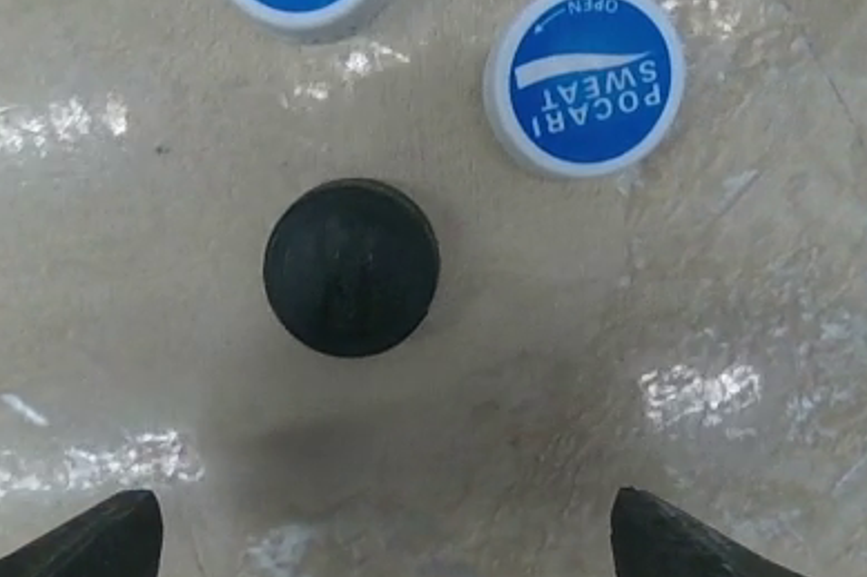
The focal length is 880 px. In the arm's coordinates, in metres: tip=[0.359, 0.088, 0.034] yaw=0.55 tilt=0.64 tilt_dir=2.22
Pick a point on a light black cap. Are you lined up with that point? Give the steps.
Light black cap: at (353, 268)
Going straight down, the gripper lands at: (393, 472)
Error right in the image ~ -0.005 m
Error up in the image ~ 0.041 m
Image right, in the arm's axes = (cos(yaw), sin(yaw)) = (cos(0.55), sin(0.55)) = (0.853, 0.523)
Image up, in the arm's axes = (-sin(yaw), cos(yaw)) = (-0.523, 0.853)
Move = error right * image right + error up * image up = -0.005 * (0.853, 0.523) + 0.041 * (-0.523, 0.853) = (-0.026, 0.032) m
Target = tip + move = (0.359, 0.088) + (-0.026, 0.032) = (0.333, 0.120) m
Distance to move = sqrt((-0.026)**2 + 0.032**2) = 0.041 m
Lined up (within 0.02 m)? 0.041 >= 0.02, so no
